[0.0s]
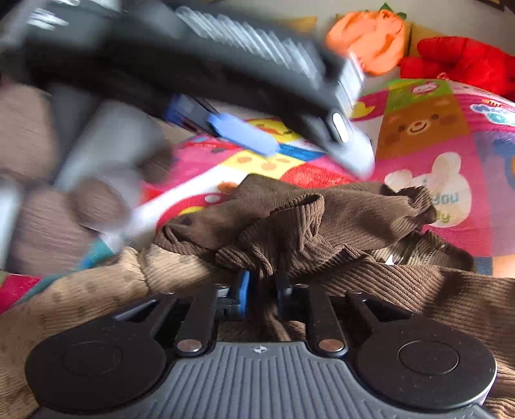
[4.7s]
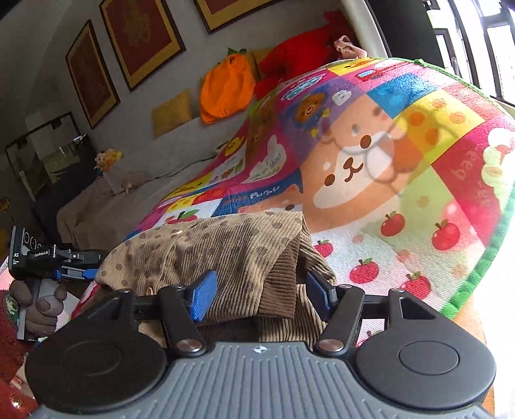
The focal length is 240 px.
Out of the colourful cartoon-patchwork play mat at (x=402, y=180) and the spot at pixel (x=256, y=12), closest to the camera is the colourful cartoon-patchwork play mat at (x=402, y=180).
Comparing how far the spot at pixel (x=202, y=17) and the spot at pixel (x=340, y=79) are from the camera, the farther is the spot at pixel (x=202, y=17).
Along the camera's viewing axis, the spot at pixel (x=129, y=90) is 159 centimetres out.
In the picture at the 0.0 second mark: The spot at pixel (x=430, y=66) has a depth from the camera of 54 centimetres.
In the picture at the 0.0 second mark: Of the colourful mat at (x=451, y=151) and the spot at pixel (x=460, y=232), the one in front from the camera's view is the spot at pixel (x=460, y=232).
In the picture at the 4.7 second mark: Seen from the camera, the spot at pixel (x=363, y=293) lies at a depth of 9 centimetres.
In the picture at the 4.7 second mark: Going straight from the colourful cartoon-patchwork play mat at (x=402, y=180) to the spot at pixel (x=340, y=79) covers 32 centimetres.
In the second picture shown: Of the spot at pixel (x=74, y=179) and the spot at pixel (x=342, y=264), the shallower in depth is the spot at pixel (x=342, y=264).
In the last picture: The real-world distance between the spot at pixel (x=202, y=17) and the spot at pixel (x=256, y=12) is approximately 37 centimetres.
